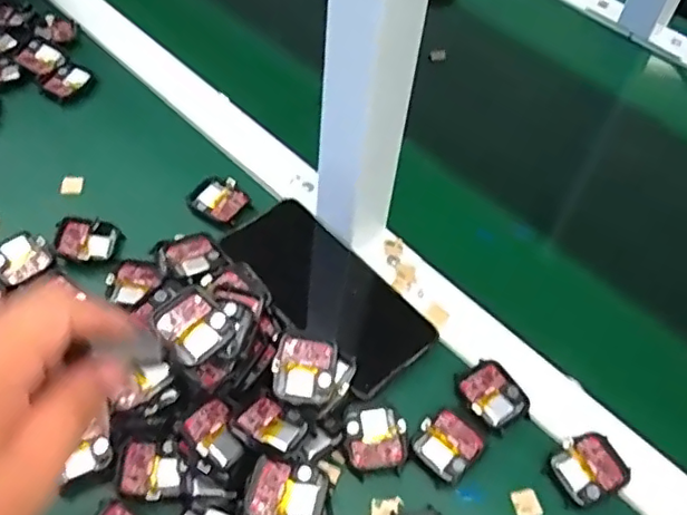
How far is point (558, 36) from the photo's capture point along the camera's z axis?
2.519ft

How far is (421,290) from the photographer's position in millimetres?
479

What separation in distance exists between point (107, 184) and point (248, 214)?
8.57 inches

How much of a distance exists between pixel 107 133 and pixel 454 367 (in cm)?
40.4

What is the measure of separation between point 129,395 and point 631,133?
0.762 meters

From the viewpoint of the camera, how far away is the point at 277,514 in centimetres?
35.5

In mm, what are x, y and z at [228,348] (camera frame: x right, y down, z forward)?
(-66, 52, 372)

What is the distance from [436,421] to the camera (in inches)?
16.20

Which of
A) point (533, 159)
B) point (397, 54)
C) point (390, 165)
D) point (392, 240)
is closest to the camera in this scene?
point (397, 54)

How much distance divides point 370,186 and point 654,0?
0.444 meters

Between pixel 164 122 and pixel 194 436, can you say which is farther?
pixel 164 122

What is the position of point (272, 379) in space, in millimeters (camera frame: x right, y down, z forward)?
(-43, 75, 397)

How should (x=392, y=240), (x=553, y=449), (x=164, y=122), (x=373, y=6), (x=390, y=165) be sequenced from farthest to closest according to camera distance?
(x=164, y=122) > (x=392, y=240) > (x=390, y=165) > (x=553, y=449) > (x=373, y=6)

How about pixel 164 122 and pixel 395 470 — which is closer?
pixel 395 470

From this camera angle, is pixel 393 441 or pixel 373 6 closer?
pixel 373 6

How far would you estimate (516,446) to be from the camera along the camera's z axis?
1.342ft

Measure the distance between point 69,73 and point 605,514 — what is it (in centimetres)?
56.0

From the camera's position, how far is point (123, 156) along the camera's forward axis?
64.4cm

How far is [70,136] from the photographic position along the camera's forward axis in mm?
605

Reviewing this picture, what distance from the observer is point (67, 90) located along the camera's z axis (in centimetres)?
58.4

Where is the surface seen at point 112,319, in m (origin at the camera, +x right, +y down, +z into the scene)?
(-0.101, 0.027, 0.283)

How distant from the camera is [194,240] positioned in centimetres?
47.0

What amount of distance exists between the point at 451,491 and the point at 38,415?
0.795 feet
